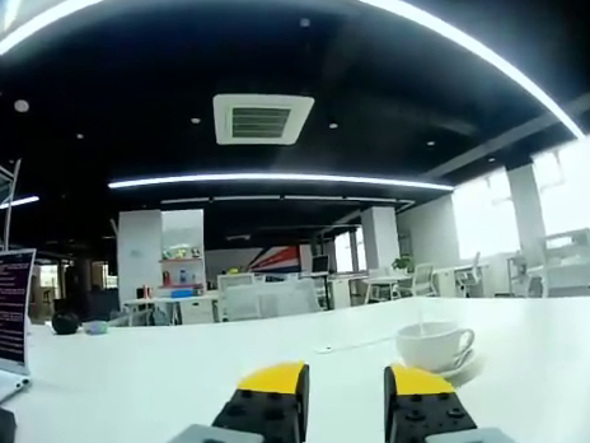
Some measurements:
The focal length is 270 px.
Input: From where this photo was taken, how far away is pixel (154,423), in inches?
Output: 9.5 in.
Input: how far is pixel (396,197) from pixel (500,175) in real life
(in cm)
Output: 249.4 cm.
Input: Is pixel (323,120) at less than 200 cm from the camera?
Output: No.
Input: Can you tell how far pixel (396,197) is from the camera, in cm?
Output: 593.6 cm.
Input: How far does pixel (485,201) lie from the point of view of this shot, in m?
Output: 4.629 m.
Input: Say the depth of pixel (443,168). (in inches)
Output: 176.2 in.
